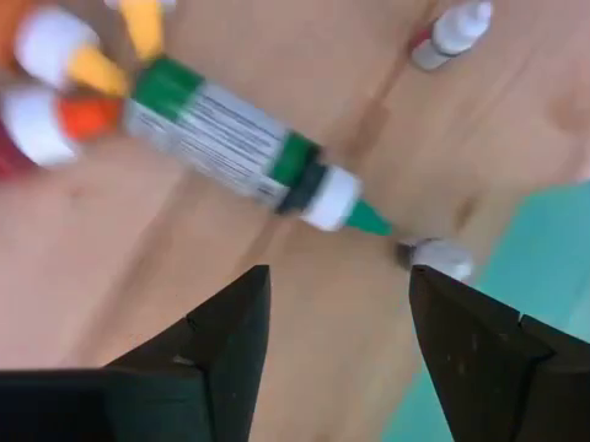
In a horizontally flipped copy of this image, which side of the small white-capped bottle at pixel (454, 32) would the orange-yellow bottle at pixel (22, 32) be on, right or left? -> right
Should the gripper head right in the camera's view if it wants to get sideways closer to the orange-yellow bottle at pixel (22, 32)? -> no
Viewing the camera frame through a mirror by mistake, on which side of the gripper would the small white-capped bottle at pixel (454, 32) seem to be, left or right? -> left
